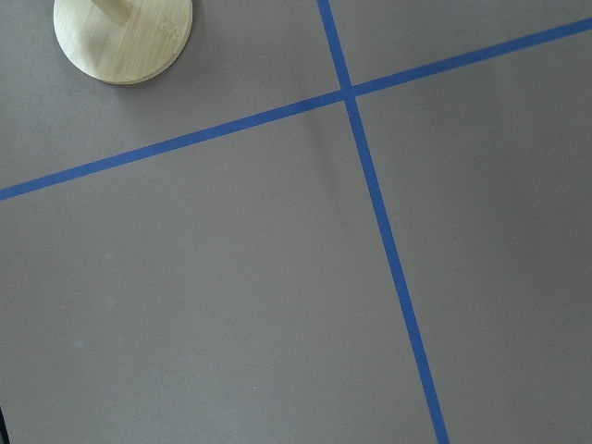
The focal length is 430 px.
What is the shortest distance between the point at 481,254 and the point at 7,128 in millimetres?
449

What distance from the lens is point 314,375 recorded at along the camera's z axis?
38.9 centimetres

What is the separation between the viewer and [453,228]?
376mm

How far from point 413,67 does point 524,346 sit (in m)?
0.262

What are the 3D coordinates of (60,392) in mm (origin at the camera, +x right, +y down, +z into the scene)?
(-223, 159, 406)

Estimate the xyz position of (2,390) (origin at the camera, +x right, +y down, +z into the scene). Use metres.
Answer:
(-0.282, 0.160, 0.410)

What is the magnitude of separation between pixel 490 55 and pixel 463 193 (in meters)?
0.122

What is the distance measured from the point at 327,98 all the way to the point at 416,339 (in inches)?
8.98

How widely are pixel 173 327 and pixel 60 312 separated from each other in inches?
4.30

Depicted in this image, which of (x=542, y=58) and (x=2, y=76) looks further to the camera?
(x=2, y=76)

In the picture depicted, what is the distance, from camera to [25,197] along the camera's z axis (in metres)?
0.403

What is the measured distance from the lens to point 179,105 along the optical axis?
39.1 centimetres

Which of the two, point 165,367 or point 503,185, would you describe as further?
point 165,367

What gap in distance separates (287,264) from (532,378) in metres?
0.236

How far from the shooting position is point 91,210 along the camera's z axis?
399 millimetres

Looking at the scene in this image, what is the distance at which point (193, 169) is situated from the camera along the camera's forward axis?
392 mm

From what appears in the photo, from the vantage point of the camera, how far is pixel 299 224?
38.7cm

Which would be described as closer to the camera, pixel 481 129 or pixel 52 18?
pixel 481 129

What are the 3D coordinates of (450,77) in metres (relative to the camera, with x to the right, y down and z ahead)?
(0.133, -0.128, 0.374)

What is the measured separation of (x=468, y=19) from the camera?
0.372 m

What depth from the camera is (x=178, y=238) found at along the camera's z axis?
15.52 inches
